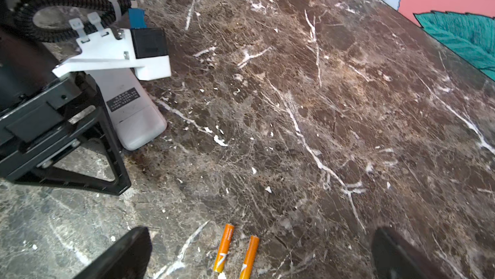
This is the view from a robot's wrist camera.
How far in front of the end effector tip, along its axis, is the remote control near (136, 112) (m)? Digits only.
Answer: 0.191
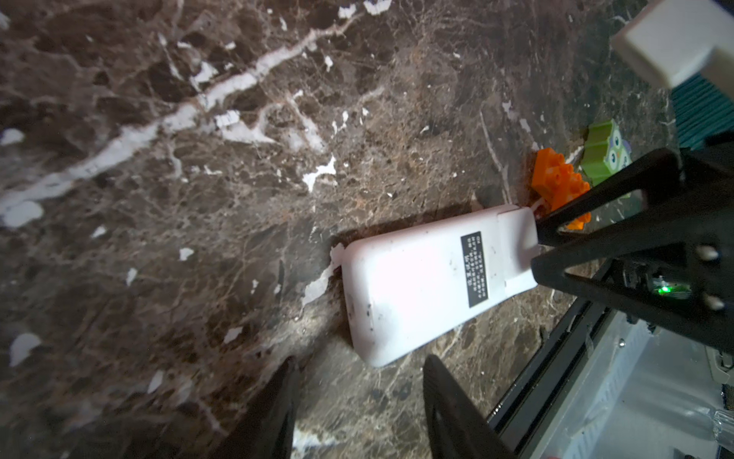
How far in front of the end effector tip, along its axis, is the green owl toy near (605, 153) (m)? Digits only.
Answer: 0.174
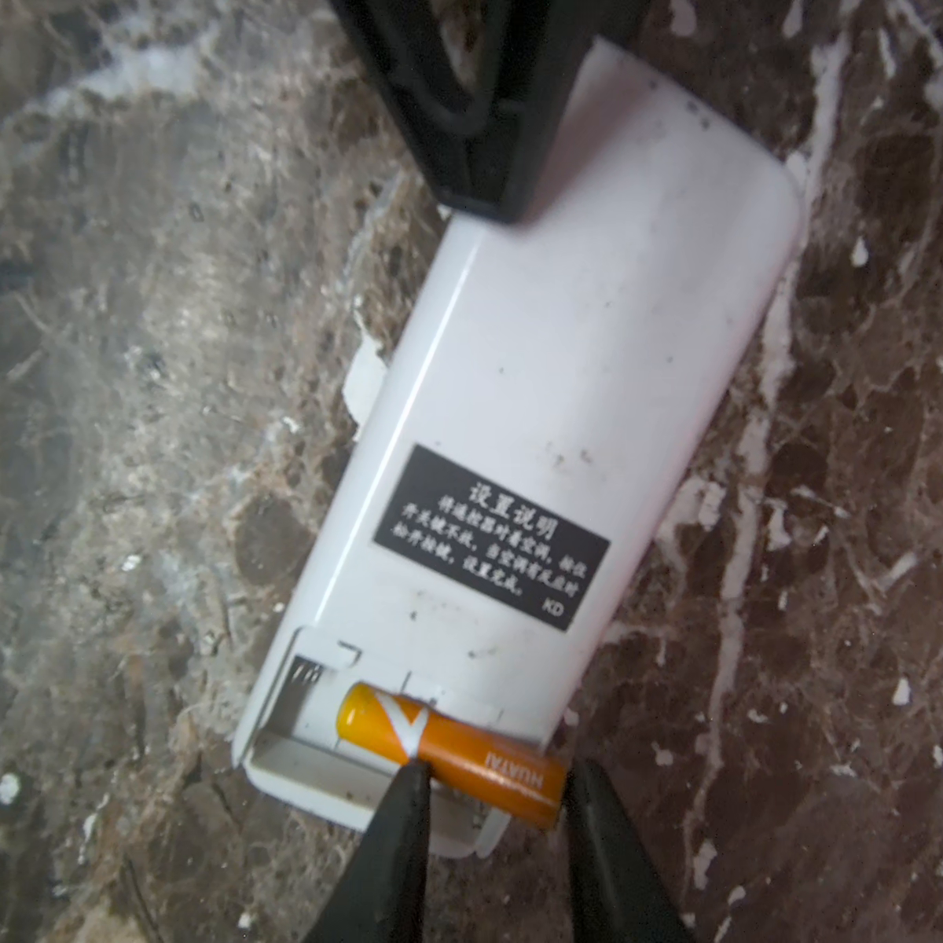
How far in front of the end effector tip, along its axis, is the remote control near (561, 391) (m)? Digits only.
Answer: 0.023
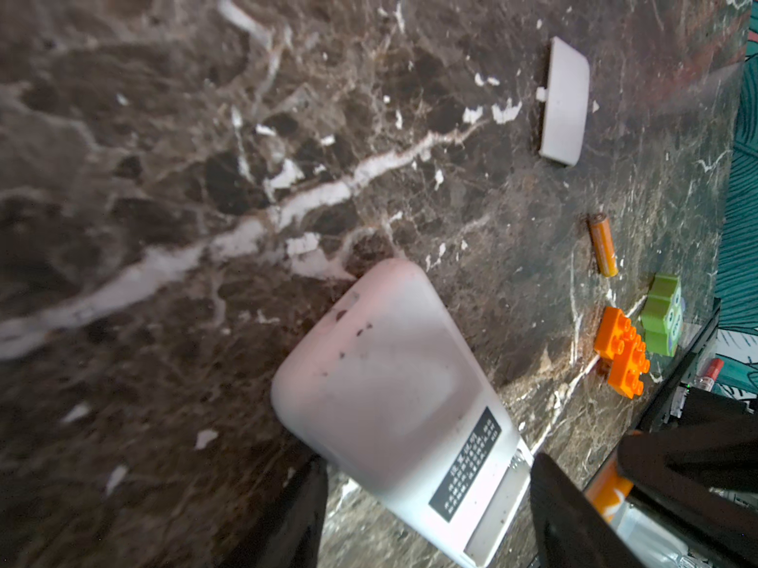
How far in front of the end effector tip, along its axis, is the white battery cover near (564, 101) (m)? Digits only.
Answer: 0.115
